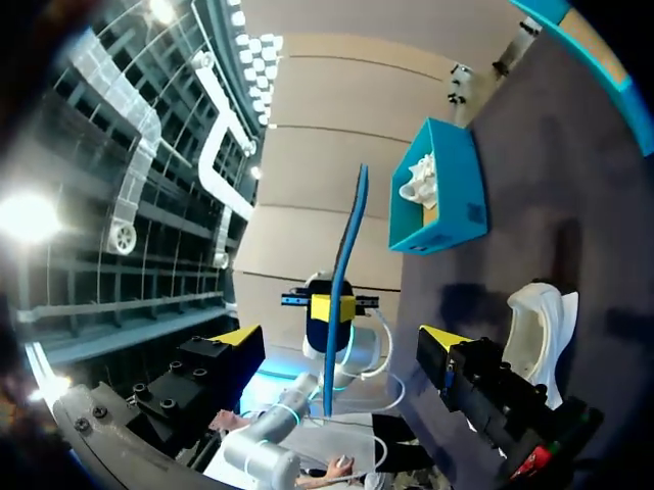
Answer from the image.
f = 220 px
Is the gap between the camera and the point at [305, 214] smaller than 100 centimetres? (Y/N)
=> N
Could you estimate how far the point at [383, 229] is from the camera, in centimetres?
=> Around 198.9 centimetres.
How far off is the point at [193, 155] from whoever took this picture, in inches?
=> That's 182.5 inches.
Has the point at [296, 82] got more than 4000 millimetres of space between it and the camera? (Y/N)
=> N
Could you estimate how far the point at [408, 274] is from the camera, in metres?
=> The point at [408, 274] sits about 0.898 metres away.
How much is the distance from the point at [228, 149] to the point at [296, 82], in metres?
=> roughly 5.489 metres
